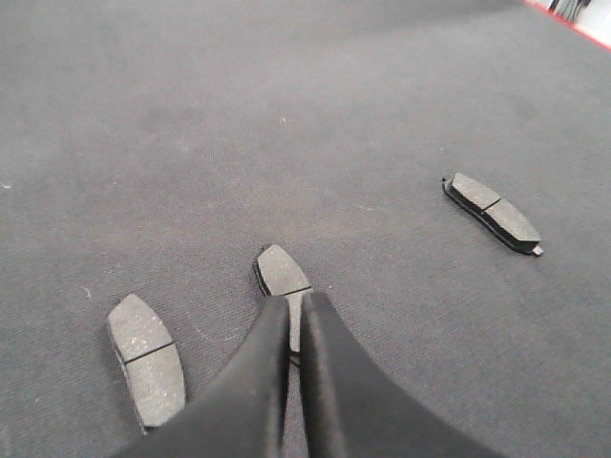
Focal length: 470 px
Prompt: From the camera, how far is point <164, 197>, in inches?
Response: The camera is 16.8 in from point <164, 197>.

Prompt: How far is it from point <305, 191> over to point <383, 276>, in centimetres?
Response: Around 11.5 cm.

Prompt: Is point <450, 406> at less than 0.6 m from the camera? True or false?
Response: True.

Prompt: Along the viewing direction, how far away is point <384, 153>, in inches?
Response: Somewhere near 20.2 in.

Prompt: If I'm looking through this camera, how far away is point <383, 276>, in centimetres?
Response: 39.7 cm or so.

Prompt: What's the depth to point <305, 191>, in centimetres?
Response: Depth: 45.6 cm.

